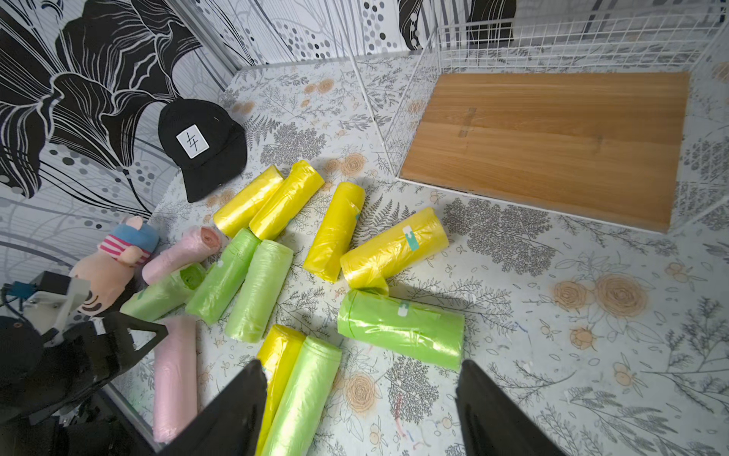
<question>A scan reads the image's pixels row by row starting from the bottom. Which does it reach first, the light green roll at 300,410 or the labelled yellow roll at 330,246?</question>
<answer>The light green roll.</answer>
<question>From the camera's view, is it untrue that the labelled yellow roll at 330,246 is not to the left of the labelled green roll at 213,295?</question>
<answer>No.</answer>
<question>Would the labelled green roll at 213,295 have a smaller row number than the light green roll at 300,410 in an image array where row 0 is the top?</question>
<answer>Yes.</answer>
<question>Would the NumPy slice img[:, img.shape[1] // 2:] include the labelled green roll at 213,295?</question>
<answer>No.</answer>
